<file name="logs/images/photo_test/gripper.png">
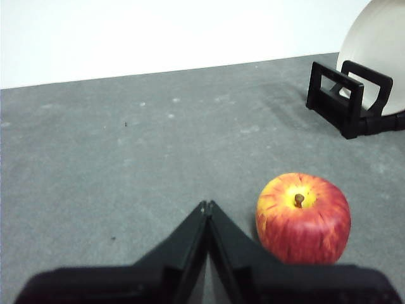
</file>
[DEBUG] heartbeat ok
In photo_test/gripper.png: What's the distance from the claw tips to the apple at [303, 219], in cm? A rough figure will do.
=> Measured from the fingertips, the apple at [303, 219] is 10 centimeters away.
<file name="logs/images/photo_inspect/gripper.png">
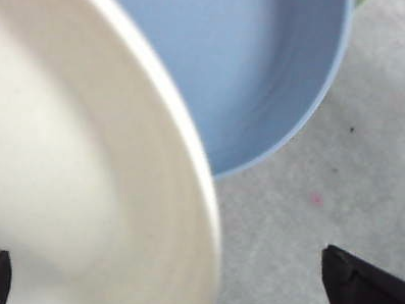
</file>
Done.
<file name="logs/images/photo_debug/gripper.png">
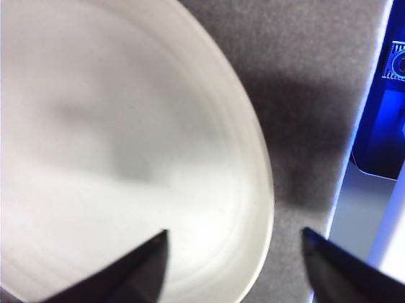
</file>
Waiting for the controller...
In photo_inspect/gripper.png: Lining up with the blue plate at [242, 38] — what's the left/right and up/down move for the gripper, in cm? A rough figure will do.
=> In the wrist camera view, aligning the jaws with the blue plate at [242, 38] takes a move of 4 centimeters to the right and 5 centimeters up.
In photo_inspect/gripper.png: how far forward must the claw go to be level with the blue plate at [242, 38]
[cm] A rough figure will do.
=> Projected onto the approach axis, the distance from the fingertips to the blue plate at [242, 38] comes to 12 centimeters.
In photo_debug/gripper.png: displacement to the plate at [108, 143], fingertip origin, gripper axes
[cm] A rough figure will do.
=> I can touch the plate at [108, 143] with my fingertips by moving 6 centimeters to the left, 3 centimeters up and 4 centimeters forward.
